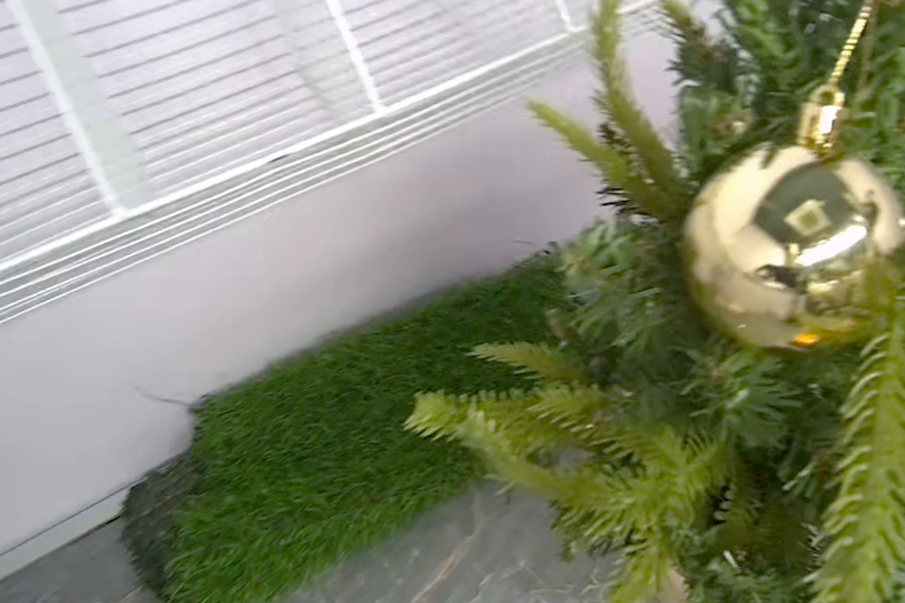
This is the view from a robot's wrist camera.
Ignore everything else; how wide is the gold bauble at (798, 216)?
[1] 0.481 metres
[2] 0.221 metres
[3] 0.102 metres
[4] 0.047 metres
[4] 0.047 metres
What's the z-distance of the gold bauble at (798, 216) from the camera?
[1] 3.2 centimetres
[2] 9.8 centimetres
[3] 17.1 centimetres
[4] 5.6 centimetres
[3] 17.1 centimetres
